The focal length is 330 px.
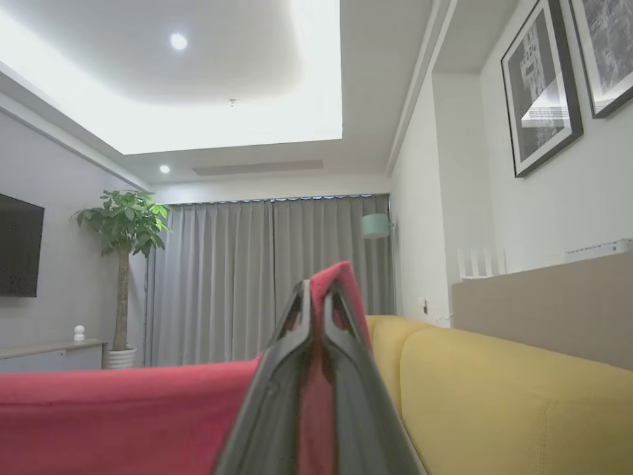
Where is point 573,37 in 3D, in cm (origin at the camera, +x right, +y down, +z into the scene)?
(89.0, -69.3, 113.9)

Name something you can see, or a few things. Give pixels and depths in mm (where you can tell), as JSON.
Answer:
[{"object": "garment", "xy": [56, 423]}, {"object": "potted plant", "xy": [123, 223], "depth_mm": 3047}]

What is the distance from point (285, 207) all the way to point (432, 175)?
2.171 m

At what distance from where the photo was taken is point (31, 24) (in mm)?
1953

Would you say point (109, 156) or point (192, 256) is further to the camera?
point (192, 256)

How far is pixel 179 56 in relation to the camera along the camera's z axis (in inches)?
89.94

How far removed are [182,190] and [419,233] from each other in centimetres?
296.4

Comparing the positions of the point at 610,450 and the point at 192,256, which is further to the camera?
the point at 192,256

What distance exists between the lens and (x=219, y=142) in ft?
10.386

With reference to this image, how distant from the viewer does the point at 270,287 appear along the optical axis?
3.709 meters

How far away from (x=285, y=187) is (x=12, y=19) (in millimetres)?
2569

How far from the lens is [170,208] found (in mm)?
4010

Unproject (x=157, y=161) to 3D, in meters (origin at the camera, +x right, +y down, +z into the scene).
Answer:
(-1.726, -0.817, 3.576)

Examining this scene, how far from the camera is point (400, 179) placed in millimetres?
3130

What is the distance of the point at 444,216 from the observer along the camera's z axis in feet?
5.920

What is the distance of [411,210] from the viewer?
264.2cm

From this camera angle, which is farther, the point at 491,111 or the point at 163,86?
the point at 163,86

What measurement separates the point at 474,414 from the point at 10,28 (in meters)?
3.051
